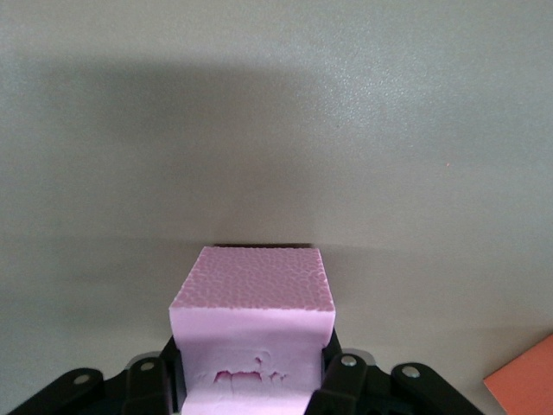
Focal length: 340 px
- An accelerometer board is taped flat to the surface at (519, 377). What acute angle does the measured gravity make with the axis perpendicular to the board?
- 90 deg.
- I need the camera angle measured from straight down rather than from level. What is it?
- 18 deg.
